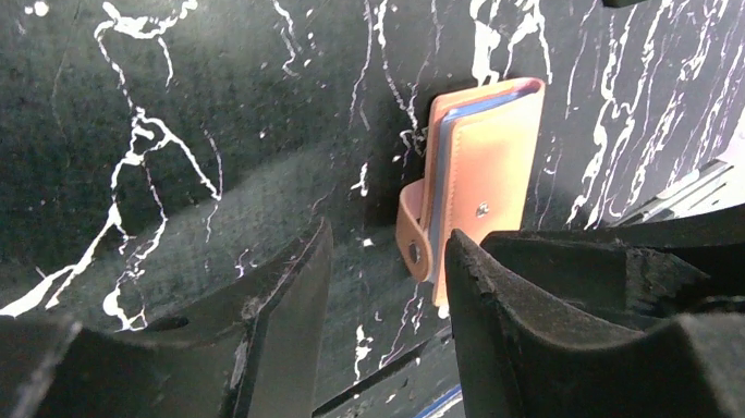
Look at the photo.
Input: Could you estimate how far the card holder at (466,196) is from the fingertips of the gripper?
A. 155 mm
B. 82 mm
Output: B
